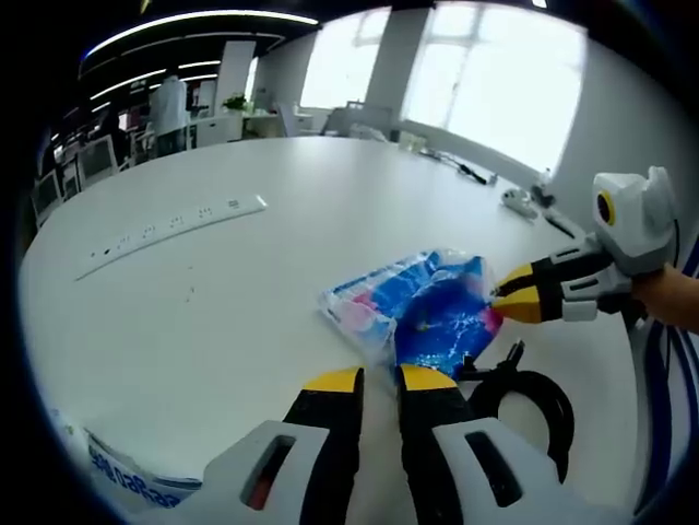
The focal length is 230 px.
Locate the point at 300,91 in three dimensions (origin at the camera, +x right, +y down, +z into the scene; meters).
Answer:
(-1.292, -3.233, 3.139)

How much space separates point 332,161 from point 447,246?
0.391 metres

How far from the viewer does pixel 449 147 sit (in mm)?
1982

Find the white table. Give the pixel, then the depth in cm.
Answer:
(218,305), 14.5 cm

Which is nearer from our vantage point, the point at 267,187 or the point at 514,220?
the point at 267,187

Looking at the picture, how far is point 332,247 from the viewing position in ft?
0.764

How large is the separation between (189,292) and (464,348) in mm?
219

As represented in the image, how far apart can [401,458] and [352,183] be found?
0.414m

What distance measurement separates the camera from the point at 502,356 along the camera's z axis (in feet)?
0.537

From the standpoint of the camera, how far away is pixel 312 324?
6.13 inches

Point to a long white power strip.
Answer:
(169, 224)

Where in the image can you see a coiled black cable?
[529,404]

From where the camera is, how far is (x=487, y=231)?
37.4 centimetres

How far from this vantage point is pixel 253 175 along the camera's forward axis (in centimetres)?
36.4

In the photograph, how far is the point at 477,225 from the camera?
0.384 meters

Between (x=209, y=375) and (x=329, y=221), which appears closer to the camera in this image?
(x=209, y=375)

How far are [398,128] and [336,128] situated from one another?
70.8 centimetres

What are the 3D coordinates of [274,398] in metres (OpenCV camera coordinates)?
(-0.055, 0.072, 0.108)

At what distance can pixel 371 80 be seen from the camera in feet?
7.170

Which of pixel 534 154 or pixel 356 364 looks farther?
pixel 534 154
